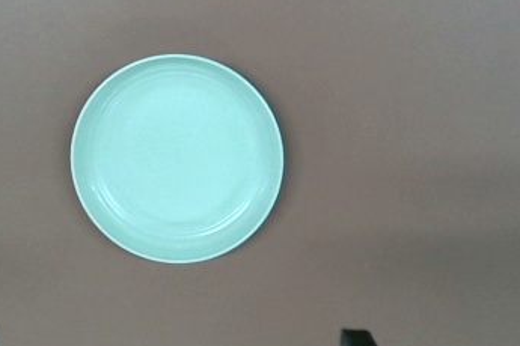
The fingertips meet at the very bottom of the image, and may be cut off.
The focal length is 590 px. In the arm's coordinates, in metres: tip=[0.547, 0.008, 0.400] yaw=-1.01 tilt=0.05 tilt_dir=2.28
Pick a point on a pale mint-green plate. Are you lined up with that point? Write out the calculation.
Pale mint-green plate: at (175, 146)
Going straight down, the gripper lands at: (218, 141)
Error right in the image ~ -0.042 m
Error up in the image ~ -0.005 m
Image right, in the arm's axes = (cos(yaw), sin(yaw)) = (cos(-1.01), sin(-1.01)) = (0.532, -0.847)
Image up, in the arm's axes = (-sin(yaw), cos(yaw)) = (0.847, 0.532)
Move = error right * image right + error up * image up = -0.042 * (0.532, -0.847) + (-0.005) * (0.847, 0.532) = (-0.027, 0.033) m
Goal = tip + move = (0.547, 0.008) + (-0.027, 0.033) = (0.520, 0.041) m
Length of the move = sqrt((-0.027)**2 + 0.033**2) = 0.043 m
Lined up (within 0.02 m)? 0.043 >= 0.02, so no
